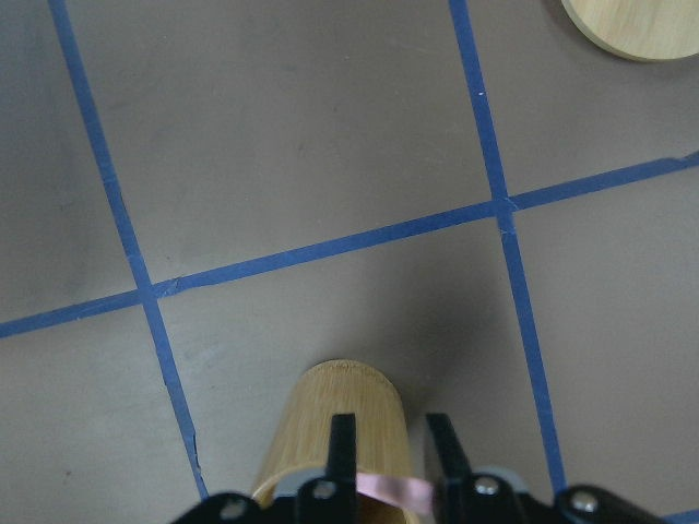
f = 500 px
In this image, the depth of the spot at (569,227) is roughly 321 millimeters.
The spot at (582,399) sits 337 millimeters from the camera.
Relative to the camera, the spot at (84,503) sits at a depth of 358 millimeters.
